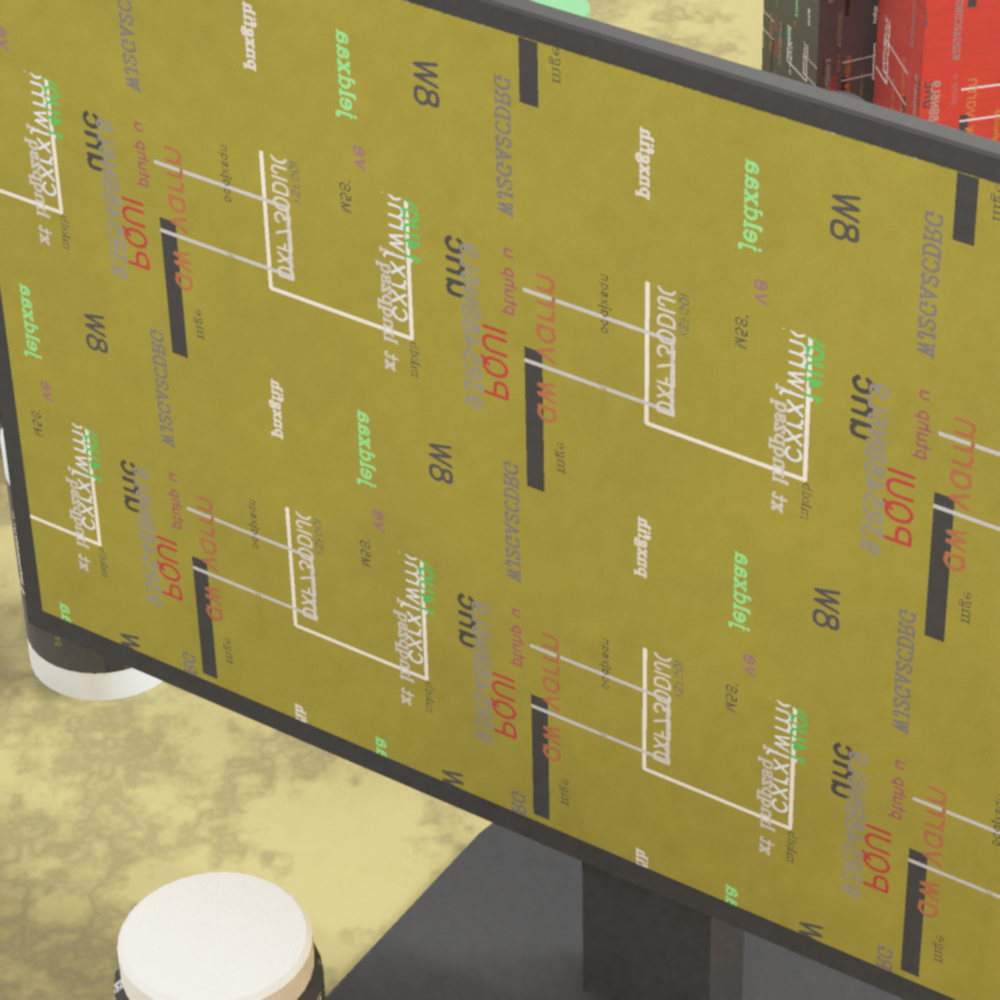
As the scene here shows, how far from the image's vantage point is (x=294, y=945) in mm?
1155

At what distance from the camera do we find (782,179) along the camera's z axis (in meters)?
1.032

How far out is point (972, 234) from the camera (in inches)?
39.49

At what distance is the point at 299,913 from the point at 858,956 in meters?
0.196

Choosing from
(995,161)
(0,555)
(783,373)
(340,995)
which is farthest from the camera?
(0,555)

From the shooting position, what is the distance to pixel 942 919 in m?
1.166

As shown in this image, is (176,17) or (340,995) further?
(340,995)

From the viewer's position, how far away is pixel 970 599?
108.0cm

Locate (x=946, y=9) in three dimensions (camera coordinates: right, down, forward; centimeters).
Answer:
(20.6, -22.7, 159.6)

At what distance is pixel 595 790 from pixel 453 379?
0.553 feet

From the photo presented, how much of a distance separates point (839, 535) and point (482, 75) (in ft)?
0.603

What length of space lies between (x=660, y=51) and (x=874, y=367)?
0.116 meters

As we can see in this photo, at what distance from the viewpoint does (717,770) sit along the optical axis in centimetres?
118.9

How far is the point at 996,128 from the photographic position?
5.389 feet

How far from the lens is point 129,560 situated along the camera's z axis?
4.304 ft

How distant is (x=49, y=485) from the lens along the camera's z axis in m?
1.315

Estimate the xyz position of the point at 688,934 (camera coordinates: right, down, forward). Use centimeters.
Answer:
(6.9, 15.9, 126.1)

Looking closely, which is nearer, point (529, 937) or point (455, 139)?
point (455, 139)

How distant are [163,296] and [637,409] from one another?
0.197m

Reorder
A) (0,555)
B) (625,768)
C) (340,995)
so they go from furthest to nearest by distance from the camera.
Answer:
(0,555), (340,995), (625,768)

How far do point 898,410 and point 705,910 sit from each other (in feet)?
0.832

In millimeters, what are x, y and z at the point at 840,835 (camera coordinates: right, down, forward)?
(115, 114, 1172)
